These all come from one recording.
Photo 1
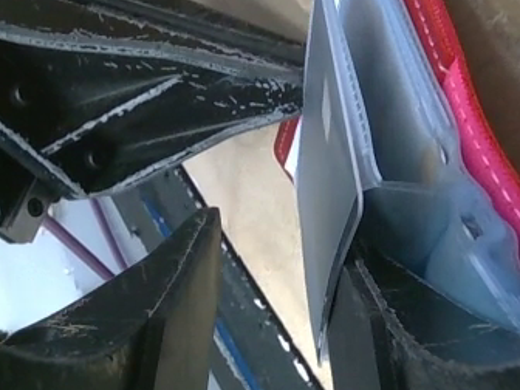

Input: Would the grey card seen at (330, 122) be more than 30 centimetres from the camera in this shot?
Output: no
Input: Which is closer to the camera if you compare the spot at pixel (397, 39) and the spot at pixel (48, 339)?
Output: the spot at pixel (48, 339)
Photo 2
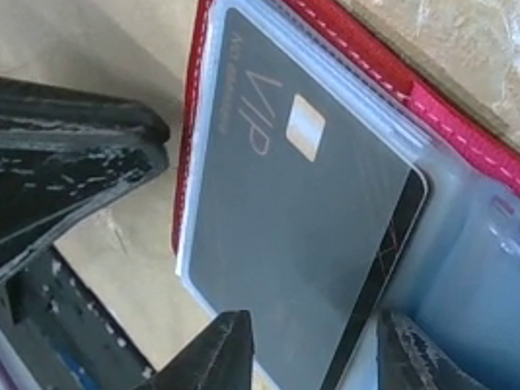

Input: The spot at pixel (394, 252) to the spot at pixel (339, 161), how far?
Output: about 1.9 centimetres
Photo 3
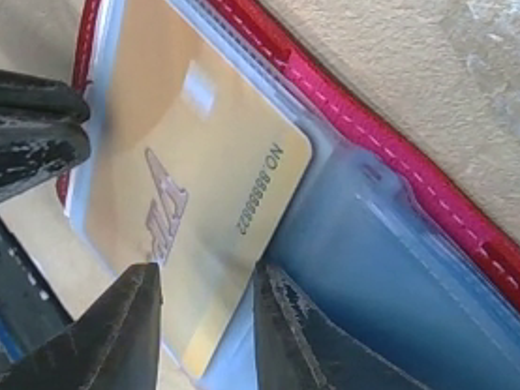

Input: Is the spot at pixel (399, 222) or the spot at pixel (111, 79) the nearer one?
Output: the spot at pixel (399, 222)
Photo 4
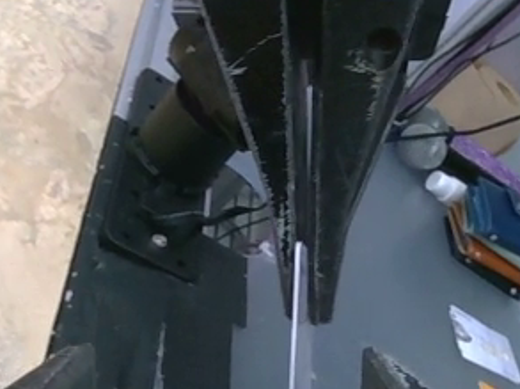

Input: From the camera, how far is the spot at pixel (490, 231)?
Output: about 71.2 centimetres
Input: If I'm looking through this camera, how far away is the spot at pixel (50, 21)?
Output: about 54.5 centimetres
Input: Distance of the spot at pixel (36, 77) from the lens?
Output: about 49.4 centimetres
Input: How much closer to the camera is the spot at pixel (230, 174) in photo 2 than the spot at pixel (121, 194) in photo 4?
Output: 28.8 centimetres
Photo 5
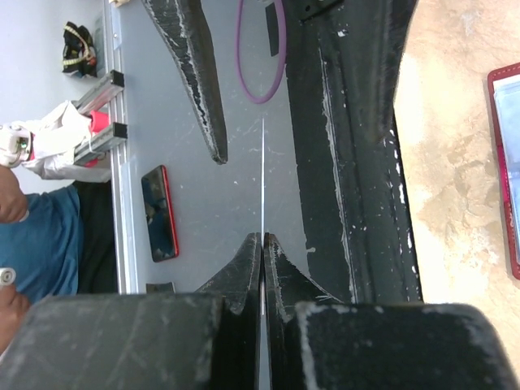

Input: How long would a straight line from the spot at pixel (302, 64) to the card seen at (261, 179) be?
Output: about 14.0 centimetres
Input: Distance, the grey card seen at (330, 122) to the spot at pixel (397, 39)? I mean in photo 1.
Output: about 2.4 centimetres
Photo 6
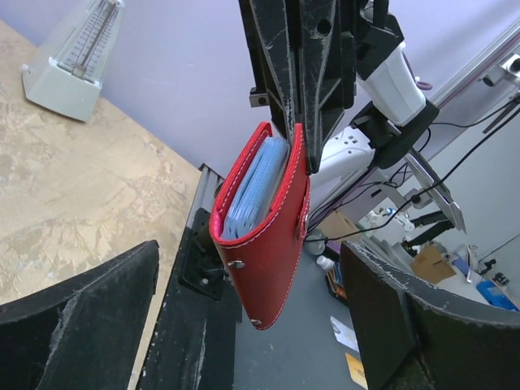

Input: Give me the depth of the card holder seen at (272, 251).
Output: about 13.8 centimetres
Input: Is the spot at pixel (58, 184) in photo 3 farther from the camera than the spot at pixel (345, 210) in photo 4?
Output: yes
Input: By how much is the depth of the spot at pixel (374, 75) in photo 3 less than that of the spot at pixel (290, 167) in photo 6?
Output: 2.4 centimetres
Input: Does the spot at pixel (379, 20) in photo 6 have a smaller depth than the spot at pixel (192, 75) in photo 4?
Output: yes
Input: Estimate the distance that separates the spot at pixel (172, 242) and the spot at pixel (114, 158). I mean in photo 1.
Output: about 7.6 centimetres
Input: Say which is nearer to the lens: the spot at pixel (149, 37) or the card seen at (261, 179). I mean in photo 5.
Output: the card seen at (261, 179)
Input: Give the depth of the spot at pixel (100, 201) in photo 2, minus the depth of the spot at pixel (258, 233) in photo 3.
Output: 4.5 centimetres
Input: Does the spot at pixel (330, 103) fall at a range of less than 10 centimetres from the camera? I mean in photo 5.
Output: no
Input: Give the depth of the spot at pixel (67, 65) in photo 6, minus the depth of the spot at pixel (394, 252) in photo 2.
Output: 35.3 centimetres
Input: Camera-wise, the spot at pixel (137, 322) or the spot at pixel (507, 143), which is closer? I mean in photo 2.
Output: the spot at pixel (507, 143)
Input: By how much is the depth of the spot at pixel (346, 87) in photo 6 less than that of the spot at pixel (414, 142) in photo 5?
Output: 6.8 centimetres
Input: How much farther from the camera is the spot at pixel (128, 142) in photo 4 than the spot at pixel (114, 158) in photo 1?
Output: 30.7 centimetres
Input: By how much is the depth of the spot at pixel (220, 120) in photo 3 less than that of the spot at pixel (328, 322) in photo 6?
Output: 51.0 centimetres
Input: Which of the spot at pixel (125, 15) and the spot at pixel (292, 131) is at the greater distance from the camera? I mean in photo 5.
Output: the spot at pixel (125, 15)
